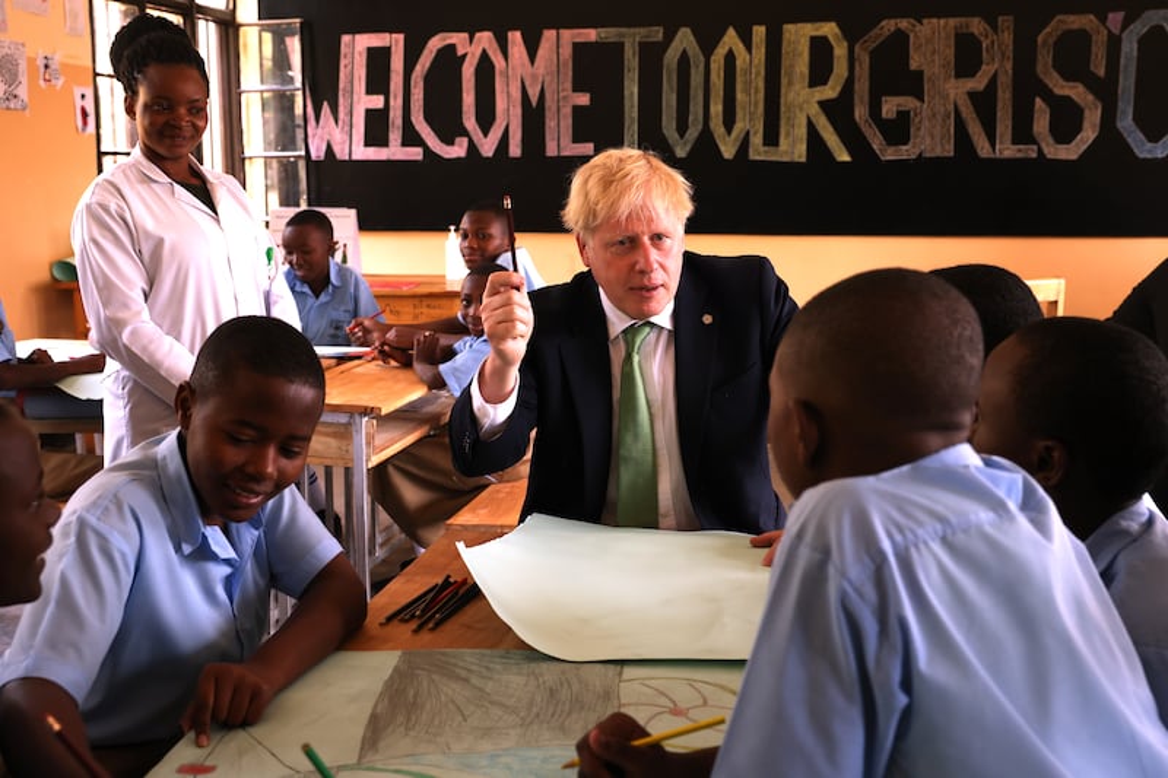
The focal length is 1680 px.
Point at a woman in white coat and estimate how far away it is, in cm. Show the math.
Pixel: (164, 238)
Endpoints: (159, 431), (173, 24)
Size in pixels = √((173 − 159)² + (431 − 24)²) = 407 px
True size ≈ 101.1 cm
Depth = focal length × true size / size in pixels = 1680 × 101.1 / 407 = 417.3 cm
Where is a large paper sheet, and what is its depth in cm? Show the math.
Pixel: (622, 590)
Endpoints: (470, 572), (762, 602)
Size in pixels = √((762 − 470)² + (602 − 572)²) = 294 px
True size ≈ 50.5 cm
Depth = focal length × true size / size in pixels = 1680 × 50.5 / 294 = 288.6 cm
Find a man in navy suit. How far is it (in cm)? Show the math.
Pixel: (675, 362)
Endpoints: (622, 523), (634, 149)
Size in pixels = √((634 − 622)² + (523 − 149)²) = 374 px
True size ≈ 76.1 cm
Depth = focal length × true size / size in pixels = 1680 × 76.1 / 374 = 341.8 cm
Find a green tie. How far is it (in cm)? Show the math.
Pixel: (635, 440)
Endpoints: (634, 324), (637, 526)
Size in pixels = √((637 − 634)² + (526 − 324)²) = 202 px
True size ≈ 40.6 cm
Depth = focal length × true size / size in pixels = 1680 × 40.6 / 202 = 337.7 cm
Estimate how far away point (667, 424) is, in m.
3.411
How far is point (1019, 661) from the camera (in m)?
2.042
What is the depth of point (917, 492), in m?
2.040
